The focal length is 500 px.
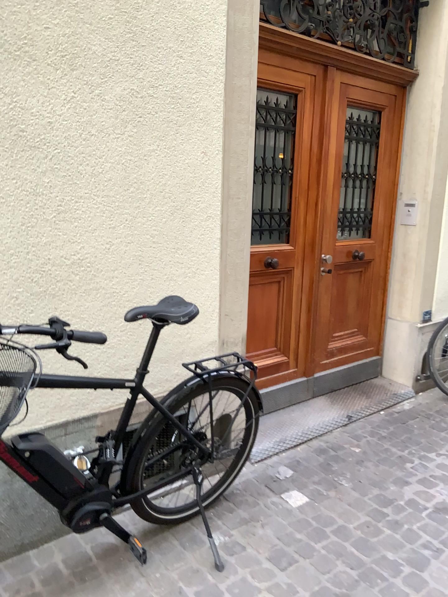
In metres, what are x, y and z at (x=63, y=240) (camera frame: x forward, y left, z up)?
(1.87, 0.61, 0.21)

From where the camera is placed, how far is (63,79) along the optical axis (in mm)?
1769

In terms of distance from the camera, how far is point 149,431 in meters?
1.98

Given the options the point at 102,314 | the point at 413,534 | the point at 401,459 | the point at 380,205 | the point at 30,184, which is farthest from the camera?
the point at 380,205

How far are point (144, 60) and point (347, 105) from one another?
5.48ft

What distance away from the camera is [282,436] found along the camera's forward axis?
2.88 meters

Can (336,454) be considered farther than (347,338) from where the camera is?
No

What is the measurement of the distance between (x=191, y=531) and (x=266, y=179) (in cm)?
189

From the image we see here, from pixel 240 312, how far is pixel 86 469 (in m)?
1.07

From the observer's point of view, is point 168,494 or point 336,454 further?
point 336,454

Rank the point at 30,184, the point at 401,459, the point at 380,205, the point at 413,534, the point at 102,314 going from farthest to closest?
the point at 380,205
the point at 401,459
the point at 413,534
the point at 102,314
the point at 30,184

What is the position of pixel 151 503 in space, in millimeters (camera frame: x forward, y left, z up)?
(2109, 309, -872)

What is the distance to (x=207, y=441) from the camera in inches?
90.0

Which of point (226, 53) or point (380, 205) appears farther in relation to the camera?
point (380, 205)

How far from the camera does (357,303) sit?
3641mm

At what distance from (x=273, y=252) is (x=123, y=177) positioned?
1.27 metres

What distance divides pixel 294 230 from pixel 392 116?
1173 millimetres

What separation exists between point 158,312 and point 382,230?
243 centimetres

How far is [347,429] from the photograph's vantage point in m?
3.11

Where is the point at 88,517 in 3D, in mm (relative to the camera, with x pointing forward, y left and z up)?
(1779, 484, -786)

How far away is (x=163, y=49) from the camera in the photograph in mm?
1990

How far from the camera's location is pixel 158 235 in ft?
7.00

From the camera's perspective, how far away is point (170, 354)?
2289 millimetres
